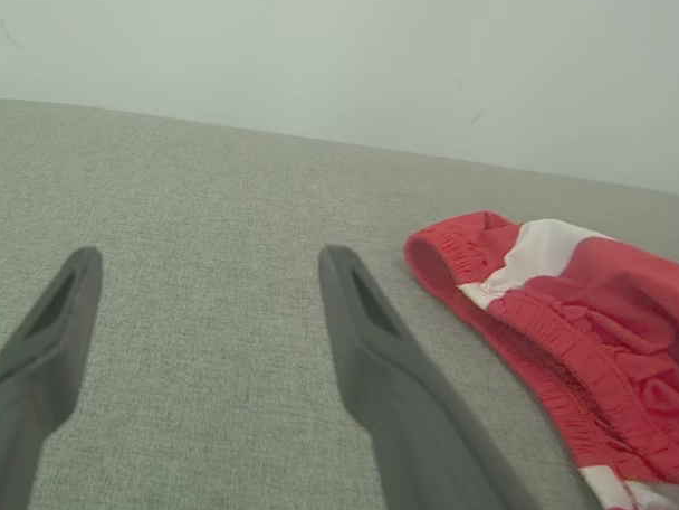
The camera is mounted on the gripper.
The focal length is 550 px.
Query: Can you tell how far the surface at x=200, y=445 is from the camera?
Result: 21.2 centimetres
Query: By how much does the camera's distance to the surface at x=537, y=168 exceed its distance to the surface at x=260, y=227?
Result: 42.2 centimetres
Query: Which is at less depth: the surface at x=259, y=50 or the surface at x=64, y=204?
Result: The surface at x=64, y=204
Query: Estimate how far the surface at x=200, y=445 lies from the surface at x=259, y=50 in the physical scene.
Result: 53.3 centimetres
Query: Quick one: depth of the surface at x=187, y=183?
Result: 36.4 centimetres
Query: How far away does the surface at x=166, y=496 sit from the point where this was shot?
Result: 19.4 centimetres
